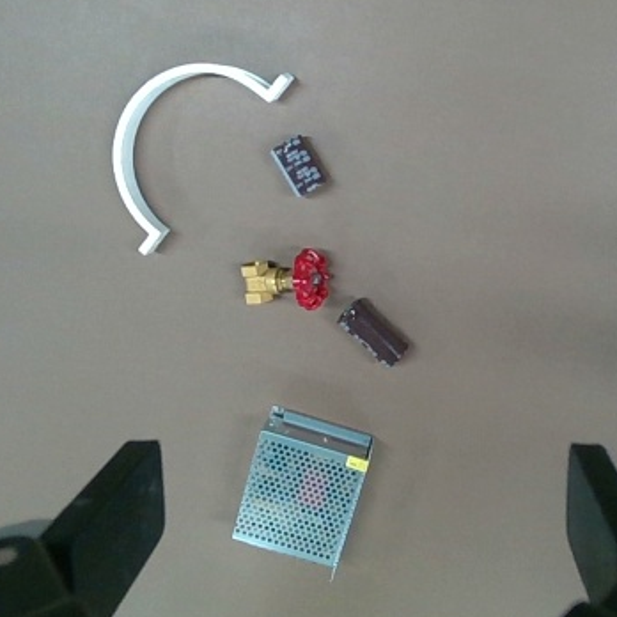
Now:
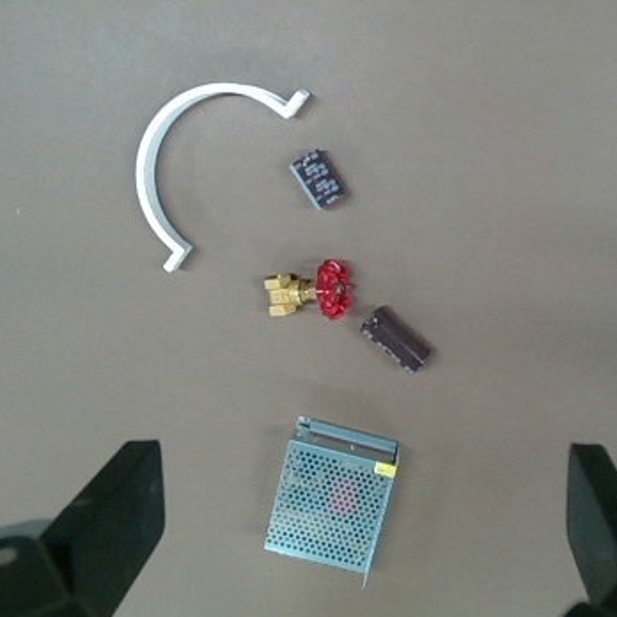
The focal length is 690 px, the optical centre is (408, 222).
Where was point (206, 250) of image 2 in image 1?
[183, 234]
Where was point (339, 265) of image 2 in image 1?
[318, 254]
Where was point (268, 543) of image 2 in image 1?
[237, 533]
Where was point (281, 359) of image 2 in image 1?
[256, 347]
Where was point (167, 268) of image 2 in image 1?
[142, 251]
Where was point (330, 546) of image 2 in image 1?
[299, 539]
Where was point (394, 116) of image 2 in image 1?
[380, 103]
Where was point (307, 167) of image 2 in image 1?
[288, 153]
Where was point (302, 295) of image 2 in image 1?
[279, 283]
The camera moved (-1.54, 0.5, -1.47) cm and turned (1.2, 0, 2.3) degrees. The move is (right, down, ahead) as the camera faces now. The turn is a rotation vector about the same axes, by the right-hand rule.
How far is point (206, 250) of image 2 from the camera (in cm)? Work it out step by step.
In image 1: (183, 234)
Lens distortion: small
Without the rotation = (183, 234) rotated by (-1.2, 0, -2.3) degrees = (184, 257)
Disparity in x = 184 - 206 = -22 px
Pixels from centre = 184 - 408 = -224 px
Depth = (focal length · move right - pixels from centre · move ahead) / disparity = (690 · (-1.54) - (-224) · (-1.47)) / (-22) = (-1062.6 - 329.28) / (-22) = -1391.88 / (-22) = 63.3 cm
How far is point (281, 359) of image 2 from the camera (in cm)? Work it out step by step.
In image 1: (256, 347)
Lens distortion: small
Without the rotation = (256, 347) rotated by (-1.2, 0, -2.3) degrees = (261, 368)
Disparity in x = 261 - 281 = -20 px
Pixels from centre = 261 - 408 = -147 px
Depth = (focal length · move right - pixels from centre · move ahead) / disparity = (690 · (-1.54) - (-147) · (-1.47)) / (-20) = (-1062.6 - 216.09) / (-20) = -1278.69 / (-20) = 63.9 cm
